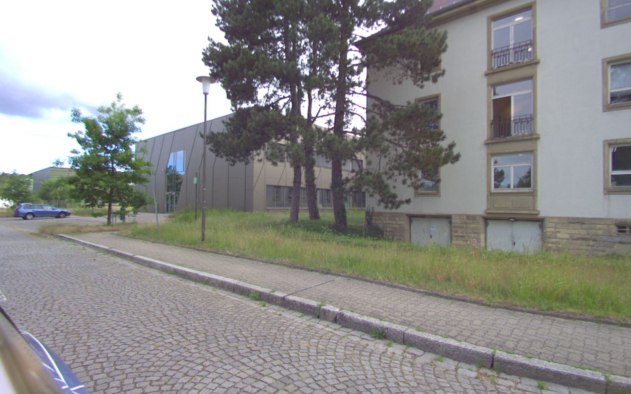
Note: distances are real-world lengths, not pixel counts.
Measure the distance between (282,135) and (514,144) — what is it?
37.2 feet

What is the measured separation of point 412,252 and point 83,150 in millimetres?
16833

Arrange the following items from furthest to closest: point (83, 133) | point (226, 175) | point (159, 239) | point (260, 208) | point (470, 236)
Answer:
point (226, 175) → point (260, 208) → point (83, 133) → point (470, 236) → point (159, 239)

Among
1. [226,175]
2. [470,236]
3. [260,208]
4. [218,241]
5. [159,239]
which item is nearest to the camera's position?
[218,241]

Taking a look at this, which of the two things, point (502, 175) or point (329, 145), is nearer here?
point (329, 145)

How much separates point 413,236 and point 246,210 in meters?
15.7

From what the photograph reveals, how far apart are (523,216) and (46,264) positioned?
18465 millimetres

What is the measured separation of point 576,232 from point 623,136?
4.18 metres

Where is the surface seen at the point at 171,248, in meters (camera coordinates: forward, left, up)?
(10.64, 4.67, -1.63)

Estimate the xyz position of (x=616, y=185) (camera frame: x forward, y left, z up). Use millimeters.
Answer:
(13941, -12589, 458)

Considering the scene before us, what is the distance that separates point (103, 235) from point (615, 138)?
22481 millimetres

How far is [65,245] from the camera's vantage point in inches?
486

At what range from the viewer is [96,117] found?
18545mm

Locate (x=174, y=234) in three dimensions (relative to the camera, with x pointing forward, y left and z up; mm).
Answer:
(12425, 5343, -1378)

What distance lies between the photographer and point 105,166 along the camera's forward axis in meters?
18.5

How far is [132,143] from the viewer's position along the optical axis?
19.6 metres

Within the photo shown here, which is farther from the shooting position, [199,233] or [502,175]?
[502,175]

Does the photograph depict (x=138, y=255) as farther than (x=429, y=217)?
No

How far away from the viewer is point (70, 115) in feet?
59.4

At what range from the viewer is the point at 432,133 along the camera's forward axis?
15821 mm

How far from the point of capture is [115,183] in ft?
58.1

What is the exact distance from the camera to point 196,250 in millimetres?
9992

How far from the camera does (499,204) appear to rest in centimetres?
1655
